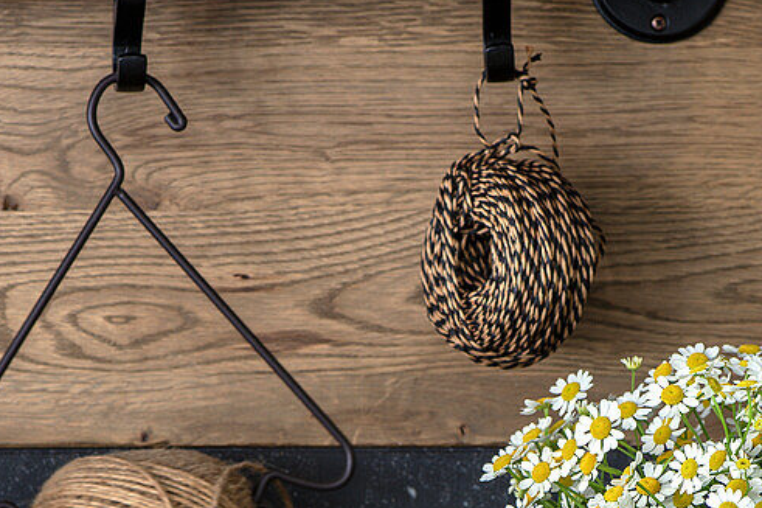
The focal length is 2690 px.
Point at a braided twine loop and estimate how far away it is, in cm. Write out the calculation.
Position in the image: (508, 246)
Edge pixels: (502, 365), (529, 55)
Size in the image = √((529 − 502)² + (365 − 55)²) = 311 px
Real size ≈ 13.5 cm
Distance = focal length × real size / size in the image = 2690 × 13.5 / 311 = 116.8 cm
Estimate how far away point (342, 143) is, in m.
1.235
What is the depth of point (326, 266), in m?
1.234
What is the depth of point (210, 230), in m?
1.232
